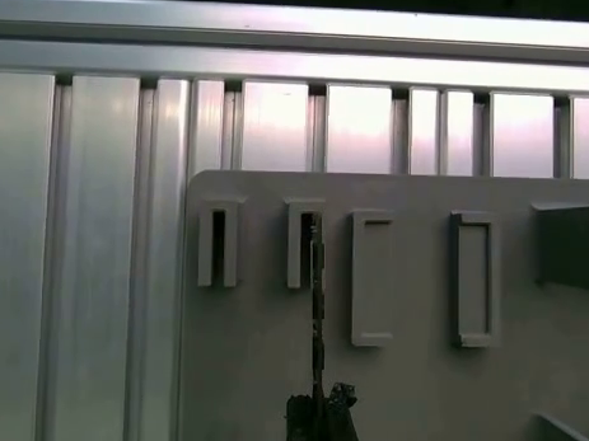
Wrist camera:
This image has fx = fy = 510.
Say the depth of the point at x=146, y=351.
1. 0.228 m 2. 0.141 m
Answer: 1. 0.228 m
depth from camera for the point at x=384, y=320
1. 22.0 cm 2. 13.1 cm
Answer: 1. 22.0 cm
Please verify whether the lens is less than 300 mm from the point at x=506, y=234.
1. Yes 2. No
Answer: 1. Yes
